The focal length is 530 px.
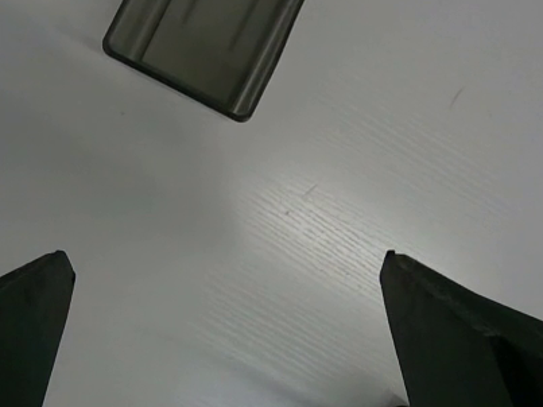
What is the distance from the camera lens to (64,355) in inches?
12.64

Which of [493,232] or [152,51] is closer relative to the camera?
[152,51]

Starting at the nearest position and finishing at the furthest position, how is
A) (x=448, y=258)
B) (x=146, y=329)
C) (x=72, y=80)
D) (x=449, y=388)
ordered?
(x=449, y=388)
(x=72, y=80)
(x=146, y=329)
(x=448, y=258)

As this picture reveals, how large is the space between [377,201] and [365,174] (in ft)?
0.064

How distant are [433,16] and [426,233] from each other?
14.0 cm

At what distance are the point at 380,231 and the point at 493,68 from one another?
13.0cm

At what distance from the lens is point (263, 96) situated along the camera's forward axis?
1.072 ft

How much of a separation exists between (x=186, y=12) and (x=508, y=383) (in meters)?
0.287

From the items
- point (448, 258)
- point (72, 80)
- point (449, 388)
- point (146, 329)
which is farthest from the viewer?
point (448, 258)

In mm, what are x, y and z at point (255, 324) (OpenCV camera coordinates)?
(-11, 77, 340)

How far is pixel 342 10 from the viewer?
32.9cm

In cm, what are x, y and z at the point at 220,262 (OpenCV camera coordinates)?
(-3.3, 3.7, 33.3)

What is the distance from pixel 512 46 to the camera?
34.9cm

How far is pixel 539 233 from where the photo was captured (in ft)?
1.201

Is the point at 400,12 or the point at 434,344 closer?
the point at 434,344

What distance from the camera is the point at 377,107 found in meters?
0.339

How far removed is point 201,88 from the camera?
1.050ft

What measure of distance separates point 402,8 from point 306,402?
0.859 feet

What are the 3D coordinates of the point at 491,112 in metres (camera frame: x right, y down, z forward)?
(0.144, -0.060, 0.351)

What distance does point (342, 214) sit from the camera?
342mm

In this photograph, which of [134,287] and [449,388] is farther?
[134,287]

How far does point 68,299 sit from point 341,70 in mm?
239

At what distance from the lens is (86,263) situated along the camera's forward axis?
1.045 ft
